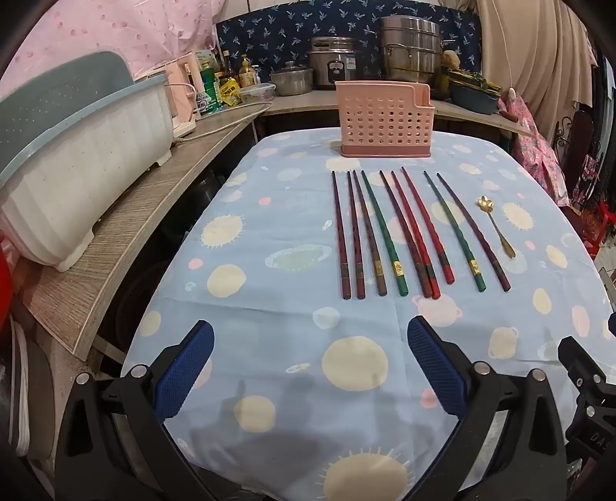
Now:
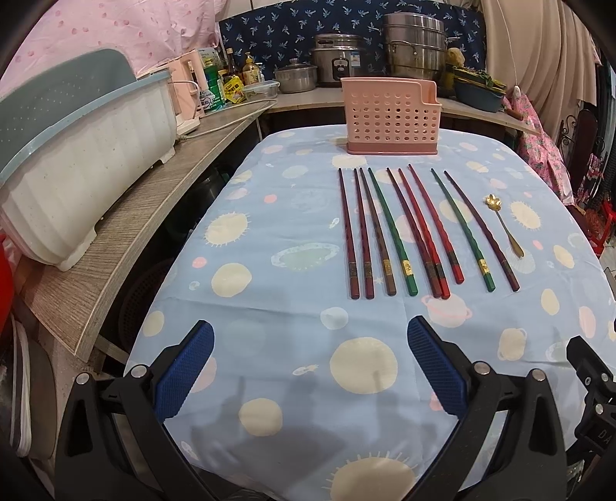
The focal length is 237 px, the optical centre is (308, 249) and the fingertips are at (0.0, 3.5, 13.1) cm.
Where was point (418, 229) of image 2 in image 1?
[409, 230]
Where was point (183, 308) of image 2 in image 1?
[179, 309]
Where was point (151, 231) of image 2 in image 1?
[148, 233]
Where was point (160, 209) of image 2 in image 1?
[157, 211]
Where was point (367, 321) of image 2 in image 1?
[359, 321]
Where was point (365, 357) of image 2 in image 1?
[357, 356]
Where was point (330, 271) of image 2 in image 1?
[323, 272]
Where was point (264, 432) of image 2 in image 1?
[258, 429]
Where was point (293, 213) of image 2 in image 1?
[287, 215]
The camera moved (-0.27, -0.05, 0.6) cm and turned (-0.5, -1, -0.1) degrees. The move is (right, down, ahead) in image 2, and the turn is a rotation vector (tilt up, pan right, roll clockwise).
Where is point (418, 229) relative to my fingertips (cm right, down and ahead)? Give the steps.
Same point in image 1: (409, 230)
Lens distortion: small
With the camera's turn undone = (409, 230) rotated by (0.5, 1, 0.1) degrees = (414, 228)
Parallax in x = 414 − 418 = -4 px, too small to triangulate
Depth by eye ≈ 25.8 cm
Right of the camera ≈ 12.9 cm
Down from the camera ≈ -2.4 cm
Offset = (right, down, depth) − fingertips = (12.9, -2.4, 25.8) − (0.0, 3.5, 13.1) = (12.9, -5.9, 12.7) cm
Between the fingers? no
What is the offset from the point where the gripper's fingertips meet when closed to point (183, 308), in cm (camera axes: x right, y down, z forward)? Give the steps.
Same point in image 1: (179, 309)
Lens distortion: too large to triangulate
Depth by eye ≈ 22.9 cm
Right of the camera ≈ -13.8 cm
Down from the camera ≈ 6.5 cm
Offset = (right, down, depth) − fingertips = (-13.8, 6.5, 22.9) − (0.0, 3.5, 13.1) = (-13.8, 3.0, 9.8) cm
Between the fingers? no
